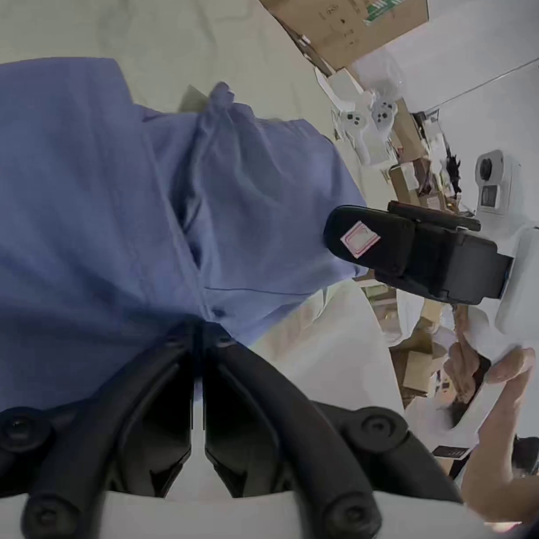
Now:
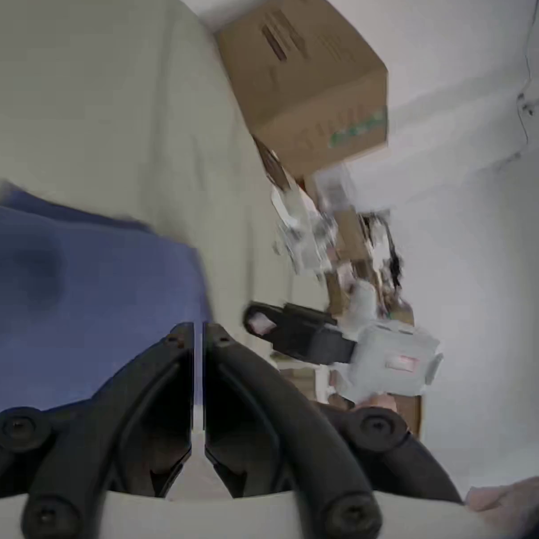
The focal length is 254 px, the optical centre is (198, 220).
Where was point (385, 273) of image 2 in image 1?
[445, 177]
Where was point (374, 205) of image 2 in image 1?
[421, 104]
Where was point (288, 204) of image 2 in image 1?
[336, 88]
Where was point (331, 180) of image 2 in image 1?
[376, 70]
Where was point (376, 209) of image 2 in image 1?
[424, 109]
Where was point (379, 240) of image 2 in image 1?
[433, 140]
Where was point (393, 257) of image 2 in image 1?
[450, 159]
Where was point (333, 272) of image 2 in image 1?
[399, 170]
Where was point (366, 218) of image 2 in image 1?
[417, 117]
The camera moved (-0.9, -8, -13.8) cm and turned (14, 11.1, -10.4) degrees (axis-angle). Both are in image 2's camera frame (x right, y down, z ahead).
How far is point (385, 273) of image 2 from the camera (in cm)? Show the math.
In image 1: (445, 177)
Lens distortion: too large to triangulate
Depth by eye ≈ 201.9 cm
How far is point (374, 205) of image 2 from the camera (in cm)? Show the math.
In image 1: (421, 104)
Lens distortion: too large to triangulate
Depth by eye ≈ 244.4 cm
